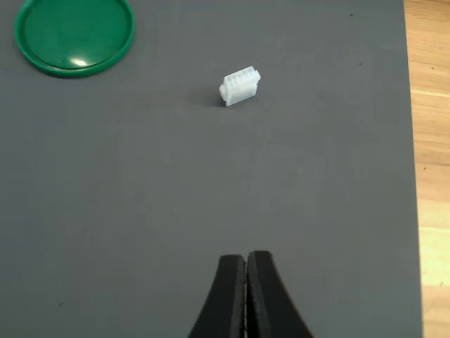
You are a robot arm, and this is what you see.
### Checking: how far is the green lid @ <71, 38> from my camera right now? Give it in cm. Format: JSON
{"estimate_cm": 33.6}

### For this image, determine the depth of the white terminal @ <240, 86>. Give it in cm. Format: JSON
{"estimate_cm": 31.4}

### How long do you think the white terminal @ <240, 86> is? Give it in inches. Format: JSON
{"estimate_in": 1.3}

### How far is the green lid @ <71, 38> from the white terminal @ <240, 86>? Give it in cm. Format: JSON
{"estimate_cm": 13.9}

